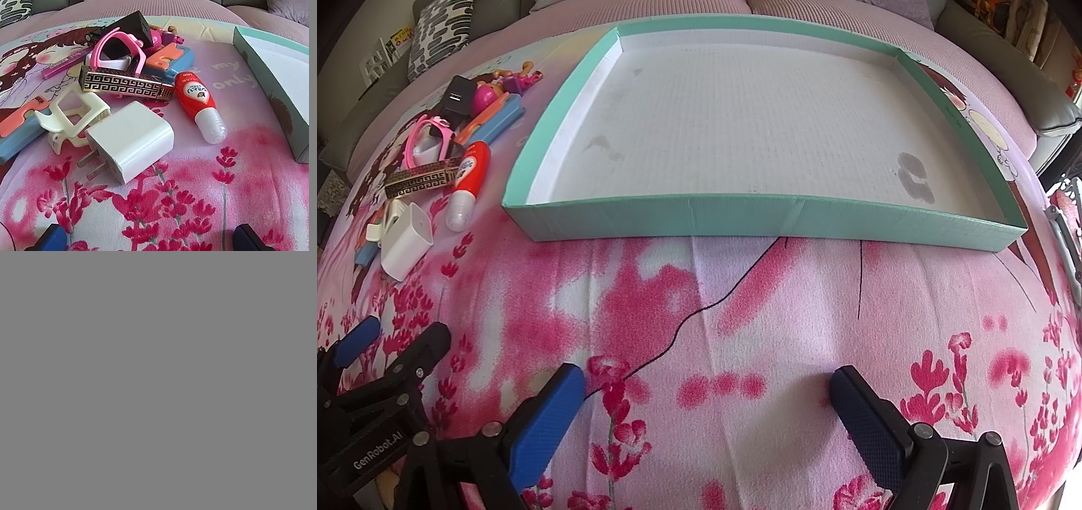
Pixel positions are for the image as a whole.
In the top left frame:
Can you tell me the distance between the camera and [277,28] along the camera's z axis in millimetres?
492

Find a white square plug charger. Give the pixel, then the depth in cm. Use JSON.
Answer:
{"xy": [129, 140], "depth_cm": 11.3}

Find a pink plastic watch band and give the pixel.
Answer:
[117, 49]

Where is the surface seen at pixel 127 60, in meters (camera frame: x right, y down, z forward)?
(-0.026, -0.065, 0.189)

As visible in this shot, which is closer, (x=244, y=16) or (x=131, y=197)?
(x=131, y=197)

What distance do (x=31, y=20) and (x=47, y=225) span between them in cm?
97.2

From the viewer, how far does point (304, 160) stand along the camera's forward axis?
124 mm

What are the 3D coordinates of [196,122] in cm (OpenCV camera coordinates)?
(3.2, -0.3, 14.8)

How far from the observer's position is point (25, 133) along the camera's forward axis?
0.14 metres

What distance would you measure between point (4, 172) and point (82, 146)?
0.235 feet

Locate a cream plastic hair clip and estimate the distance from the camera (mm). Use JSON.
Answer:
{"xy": [71, 112], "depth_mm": 139}

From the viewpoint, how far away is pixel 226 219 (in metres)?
0.10

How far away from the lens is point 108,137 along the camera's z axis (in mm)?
115

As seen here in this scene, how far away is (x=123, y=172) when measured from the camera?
10.7 cm

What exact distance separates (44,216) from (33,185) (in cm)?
2.8

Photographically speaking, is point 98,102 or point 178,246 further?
point 98,102

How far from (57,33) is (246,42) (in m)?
0.35

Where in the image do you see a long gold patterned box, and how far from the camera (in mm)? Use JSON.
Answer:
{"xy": [125, 86], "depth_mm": 153}

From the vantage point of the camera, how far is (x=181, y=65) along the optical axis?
20.1 cm

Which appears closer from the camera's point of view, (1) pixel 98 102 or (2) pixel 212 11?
(1) pixel 98 102

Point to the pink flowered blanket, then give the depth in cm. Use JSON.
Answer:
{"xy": [149, 206], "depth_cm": 10.7}

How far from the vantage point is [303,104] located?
18.2 centimetres
